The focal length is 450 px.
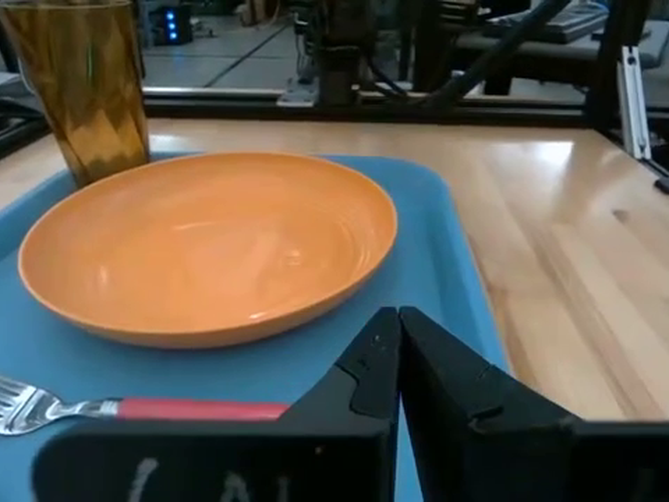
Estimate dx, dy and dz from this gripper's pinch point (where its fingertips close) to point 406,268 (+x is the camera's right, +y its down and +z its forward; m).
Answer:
(0.038, -0.007, 0.221)

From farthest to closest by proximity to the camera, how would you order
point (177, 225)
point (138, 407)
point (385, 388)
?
point (177, 225), point (138, 407), point (385, 388)

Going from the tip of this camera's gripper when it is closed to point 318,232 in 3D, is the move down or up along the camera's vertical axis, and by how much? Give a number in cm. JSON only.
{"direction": "up", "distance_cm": 3.5}

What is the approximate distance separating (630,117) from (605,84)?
0.076 metres

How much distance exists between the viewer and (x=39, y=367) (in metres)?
0.255

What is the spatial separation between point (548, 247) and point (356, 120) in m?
0.370

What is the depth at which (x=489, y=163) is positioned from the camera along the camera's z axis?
507 millimetres

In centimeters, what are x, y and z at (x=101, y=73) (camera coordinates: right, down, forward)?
(-18.4, -14.0, 36.2)

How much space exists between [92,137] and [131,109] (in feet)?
0.130

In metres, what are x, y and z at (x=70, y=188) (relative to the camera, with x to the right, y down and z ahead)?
(-0.244, -0.057, 0.426)

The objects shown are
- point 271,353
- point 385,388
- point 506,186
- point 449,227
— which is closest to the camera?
point 385,388

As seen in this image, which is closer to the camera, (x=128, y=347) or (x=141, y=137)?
(x=128, y=347)

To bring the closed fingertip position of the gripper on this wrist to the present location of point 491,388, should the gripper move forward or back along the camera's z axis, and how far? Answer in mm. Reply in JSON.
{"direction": "back", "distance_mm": 44}

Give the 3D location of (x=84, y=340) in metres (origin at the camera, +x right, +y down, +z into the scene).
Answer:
(-0.149, 0.054, 0.273)

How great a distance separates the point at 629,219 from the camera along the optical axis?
39.4 centimetres

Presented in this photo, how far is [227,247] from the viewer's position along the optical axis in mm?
359

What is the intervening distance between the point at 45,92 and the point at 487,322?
0.369 meters

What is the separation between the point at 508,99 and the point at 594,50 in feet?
0.766

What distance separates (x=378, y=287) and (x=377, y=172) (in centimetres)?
17.0

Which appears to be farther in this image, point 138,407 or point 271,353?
point 271,353

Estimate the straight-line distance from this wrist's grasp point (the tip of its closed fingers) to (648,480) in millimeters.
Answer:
75

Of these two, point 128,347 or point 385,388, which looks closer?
point 385,388

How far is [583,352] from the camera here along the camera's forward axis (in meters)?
0.257

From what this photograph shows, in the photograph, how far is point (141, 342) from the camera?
0.241 m

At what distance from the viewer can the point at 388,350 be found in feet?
0.262

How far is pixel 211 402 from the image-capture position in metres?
0.227

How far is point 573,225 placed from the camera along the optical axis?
15.21 inches
